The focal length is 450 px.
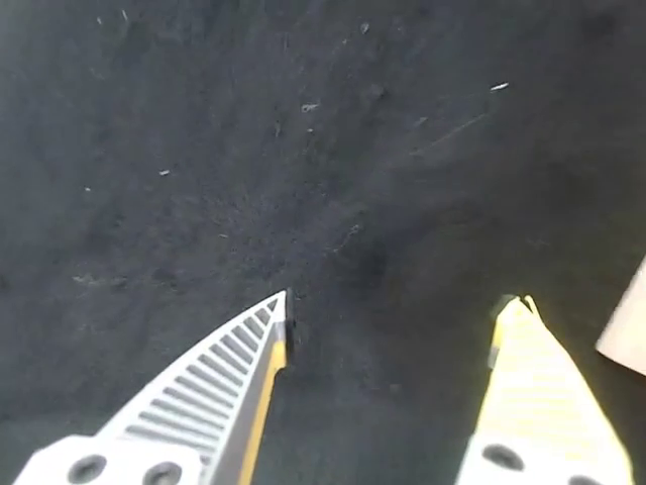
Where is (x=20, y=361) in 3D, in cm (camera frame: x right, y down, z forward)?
(-11.5, 4.5, 17.4)

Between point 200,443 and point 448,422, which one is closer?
point 200,443

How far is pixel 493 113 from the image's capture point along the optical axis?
158 mm

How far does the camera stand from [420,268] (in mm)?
165

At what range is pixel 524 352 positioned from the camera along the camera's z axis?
0.104m

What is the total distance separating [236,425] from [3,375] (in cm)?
14.0

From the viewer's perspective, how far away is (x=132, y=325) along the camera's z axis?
0.170 metres

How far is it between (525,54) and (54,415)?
0.713 feet

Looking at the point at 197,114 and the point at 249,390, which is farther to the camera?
the point at 197,114

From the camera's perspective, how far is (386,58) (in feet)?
0.514

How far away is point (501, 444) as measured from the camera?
74 mm

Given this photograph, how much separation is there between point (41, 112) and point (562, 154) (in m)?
0.184

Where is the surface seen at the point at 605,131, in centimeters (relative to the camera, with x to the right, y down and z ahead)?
(9.8, -3.9, 15.8)

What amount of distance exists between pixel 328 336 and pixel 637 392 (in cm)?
11.7

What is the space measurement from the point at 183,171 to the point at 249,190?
0.081ft

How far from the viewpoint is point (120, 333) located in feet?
0.561

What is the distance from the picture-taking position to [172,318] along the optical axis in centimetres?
17.0

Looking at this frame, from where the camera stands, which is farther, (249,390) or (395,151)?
(395,151)

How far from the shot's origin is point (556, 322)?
0.548 feet

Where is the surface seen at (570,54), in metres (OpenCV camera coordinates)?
(0.085, -0.065, 0.155)

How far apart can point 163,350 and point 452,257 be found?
0.113 metres
